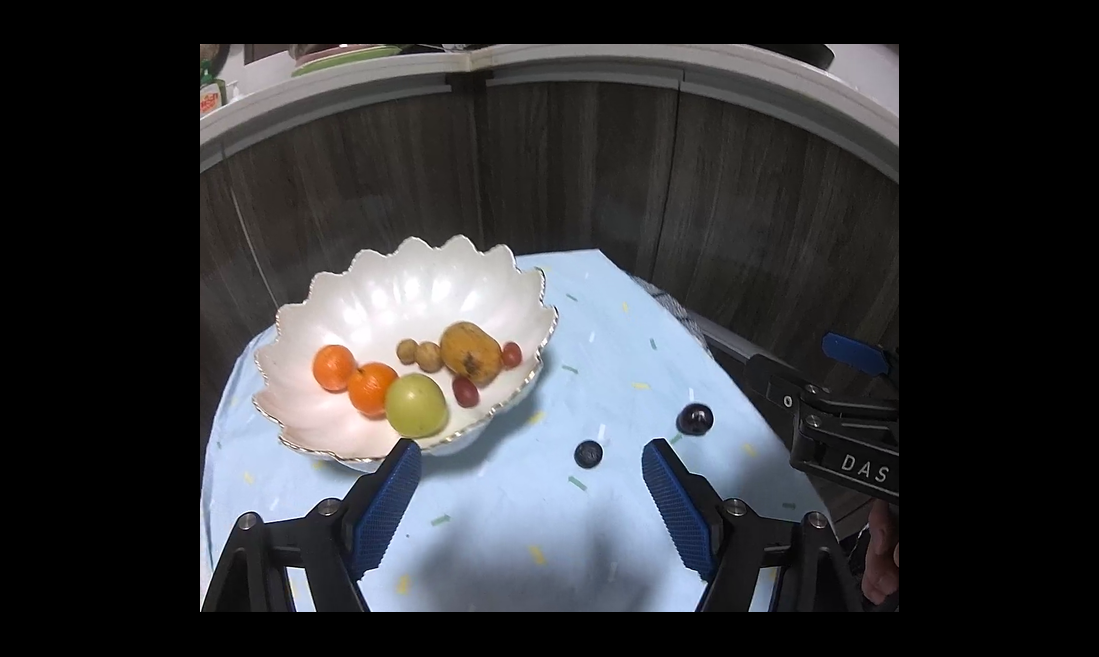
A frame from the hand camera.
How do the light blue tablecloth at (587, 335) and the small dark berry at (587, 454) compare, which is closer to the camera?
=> small dark berry
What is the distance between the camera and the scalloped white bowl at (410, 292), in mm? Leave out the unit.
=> 351
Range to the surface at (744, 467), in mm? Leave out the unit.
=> 211
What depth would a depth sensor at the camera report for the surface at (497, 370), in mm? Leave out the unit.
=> 260
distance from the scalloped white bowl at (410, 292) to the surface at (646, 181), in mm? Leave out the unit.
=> 337
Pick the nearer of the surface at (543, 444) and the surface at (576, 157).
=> surface at (543, 444)
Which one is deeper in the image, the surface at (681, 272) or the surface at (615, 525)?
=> surface at (681, 272)
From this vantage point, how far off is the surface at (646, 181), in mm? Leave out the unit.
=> 393
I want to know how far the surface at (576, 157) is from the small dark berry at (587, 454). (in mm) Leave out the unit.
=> 414
